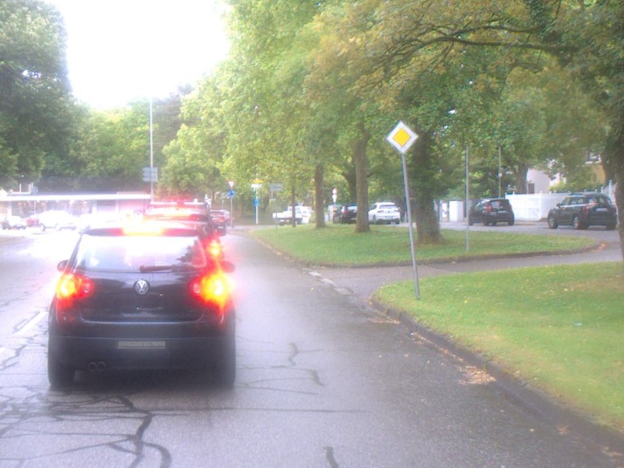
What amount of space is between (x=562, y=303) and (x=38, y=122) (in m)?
28.9

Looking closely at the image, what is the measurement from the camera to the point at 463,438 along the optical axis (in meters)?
7.57

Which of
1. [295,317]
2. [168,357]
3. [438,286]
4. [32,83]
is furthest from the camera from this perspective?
[32,83]

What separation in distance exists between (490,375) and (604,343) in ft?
5.12

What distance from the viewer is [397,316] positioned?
1608 cm

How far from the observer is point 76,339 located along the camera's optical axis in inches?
337

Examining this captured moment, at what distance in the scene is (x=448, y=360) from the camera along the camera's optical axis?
11640mm

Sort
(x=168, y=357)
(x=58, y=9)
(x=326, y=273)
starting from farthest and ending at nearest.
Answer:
1. (x=58, y=9)
2. (x=326, y=273)
3. (x=168, y=357)

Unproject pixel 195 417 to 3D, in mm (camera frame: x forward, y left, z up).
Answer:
(7943, 909, -1371)

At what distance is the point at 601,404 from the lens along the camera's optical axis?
823cm

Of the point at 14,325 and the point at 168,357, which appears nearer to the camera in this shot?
the point at 168,357

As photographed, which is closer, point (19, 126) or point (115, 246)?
point (115, 246)

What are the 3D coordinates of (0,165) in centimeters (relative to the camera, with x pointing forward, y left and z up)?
(6413, 2009, 425)

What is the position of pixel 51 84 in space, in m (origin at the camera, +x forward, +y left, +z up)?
(34.52, 9.00, 4.95)

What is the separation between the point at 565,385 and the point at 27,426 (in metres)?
4.68

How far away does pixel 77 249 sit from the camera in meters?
8.62

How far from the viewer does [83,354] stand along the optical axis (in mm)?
8564

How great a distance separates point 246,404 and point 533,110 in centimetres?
2156

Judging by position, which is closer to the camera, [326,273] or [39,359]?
[39,359]

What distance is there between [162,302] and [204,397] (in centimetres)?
86

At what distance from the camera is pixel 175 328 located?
8.66m

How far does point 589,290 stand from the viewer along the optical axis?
1801 centimetres

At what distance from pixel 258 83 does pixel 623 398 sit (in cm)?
3517
